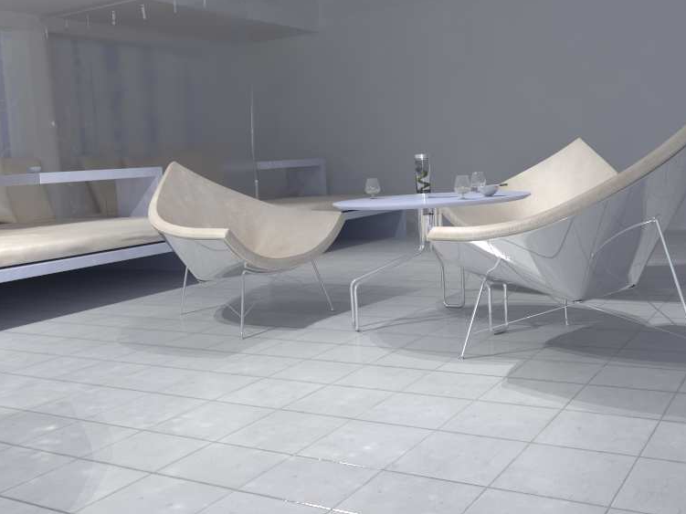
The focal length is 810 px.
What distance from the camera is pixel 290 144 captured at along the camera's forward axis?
8340 millimetres

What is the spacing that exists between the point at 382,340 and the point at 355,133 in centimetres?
499

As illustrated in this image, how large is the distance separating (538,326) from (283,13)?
16.6 ft

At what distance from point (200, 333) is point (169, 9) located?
3.01m

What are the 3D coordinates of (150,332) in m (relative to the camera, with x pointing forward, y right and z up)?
(3.62, -0.86, -0.34)

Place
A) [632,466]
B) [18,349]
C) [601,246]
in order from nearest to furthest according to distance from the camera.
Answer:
[632,466], [601,246], [18,349]

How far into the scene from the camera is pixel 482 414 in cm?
223

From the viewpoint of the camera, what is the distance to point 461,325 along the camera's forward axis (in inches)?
133

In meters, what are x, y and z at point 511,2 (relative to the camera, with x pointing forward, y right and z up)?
(6.98, 1.46, 2.21)

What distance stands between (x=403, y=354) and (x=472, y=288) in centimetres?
145

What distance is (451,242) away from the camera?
2.66 meters

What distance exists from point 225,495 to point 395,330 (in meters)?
1.66

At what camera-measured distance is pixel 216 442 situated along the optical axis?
6.97ft

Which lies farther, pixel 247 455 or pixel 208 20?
pixel 208 20

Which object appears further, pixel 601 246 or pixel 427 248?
pixel 427 248

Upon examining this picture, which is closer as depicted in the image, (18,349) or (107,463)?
(107,463)

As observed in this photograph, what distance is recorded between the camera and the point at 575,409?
2.22 metres

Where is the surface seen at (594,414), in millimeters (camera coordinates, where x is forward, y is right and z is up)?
(2176, 667, -417)

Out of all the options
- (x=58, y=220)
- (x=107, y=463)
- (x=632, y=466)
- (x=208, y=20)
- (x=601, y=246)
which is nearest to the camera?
(x=632, y=466)

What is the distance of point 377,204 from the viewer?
3.11m

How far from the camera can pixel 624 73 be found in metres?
6.59

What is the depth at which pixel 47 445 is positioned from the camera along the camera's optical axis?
2.17 m

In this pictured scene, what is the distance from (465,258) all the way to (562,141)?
4.56 m
